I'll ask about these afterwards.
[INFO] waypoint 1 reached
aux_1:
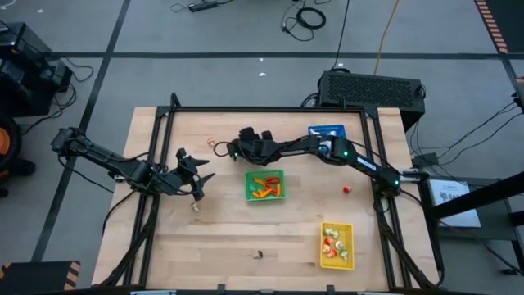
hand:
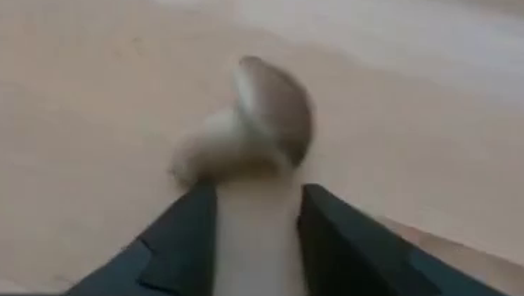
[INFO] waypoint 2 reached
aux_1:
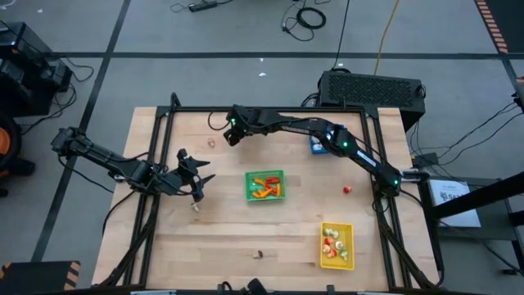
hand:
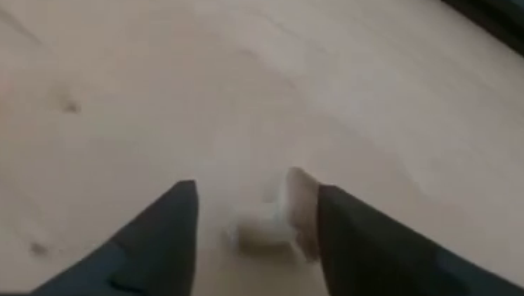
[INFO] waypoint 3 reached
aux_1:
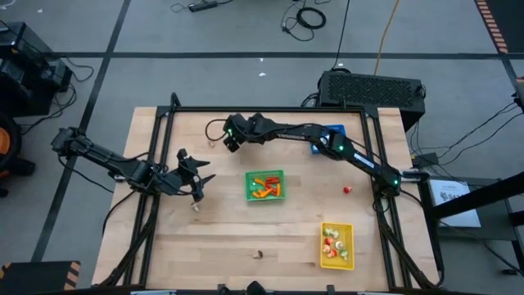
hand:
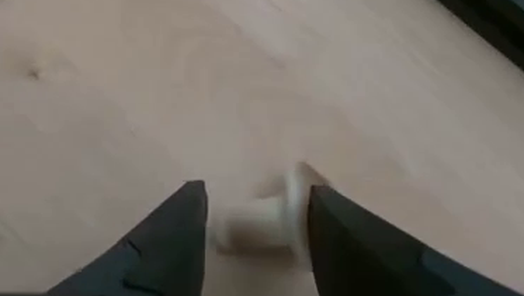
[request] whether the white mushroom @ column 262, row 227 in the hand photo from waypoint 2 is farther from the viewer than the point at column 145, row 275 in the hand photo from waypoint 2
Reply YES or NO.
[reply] YES
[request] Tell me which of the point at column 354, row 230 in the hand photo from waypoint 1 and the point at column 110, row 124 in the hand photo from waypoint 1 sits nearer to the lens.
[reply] the point at column 354, row 230 in the hand photo from waypoint 1
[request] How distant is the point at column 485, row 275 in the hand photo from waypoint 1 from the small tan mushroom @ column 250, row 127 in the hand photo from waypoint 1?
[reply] 6.0 cm
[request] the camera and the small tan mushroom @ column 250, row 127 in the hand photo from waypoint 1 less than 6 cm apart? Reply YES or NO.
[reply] NO
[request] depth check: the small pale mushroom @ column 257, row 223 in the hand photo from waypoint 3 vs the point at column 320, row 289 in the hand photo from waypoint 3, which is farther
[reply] the small pale mushroom @ column 257, row 223 in the hand photo from waypoint 3
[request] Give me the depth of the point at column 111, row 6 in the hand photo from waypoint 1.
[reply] 13.3 cm
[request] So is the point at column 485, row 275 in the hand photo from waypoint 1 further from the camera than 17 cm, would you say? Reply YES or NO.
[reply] NO
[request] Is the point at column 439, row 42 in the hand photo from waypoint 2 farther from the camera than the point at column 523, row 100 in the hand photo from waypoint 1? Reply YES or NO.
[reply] YES
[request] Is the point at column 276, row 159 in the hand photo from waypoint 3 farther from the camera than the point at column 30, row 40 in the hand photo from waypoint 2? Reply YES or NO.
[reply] NO
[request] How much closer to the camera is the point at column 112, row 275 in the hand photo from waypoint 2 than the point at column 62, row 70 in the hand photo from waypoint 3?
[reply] 7.6 cm
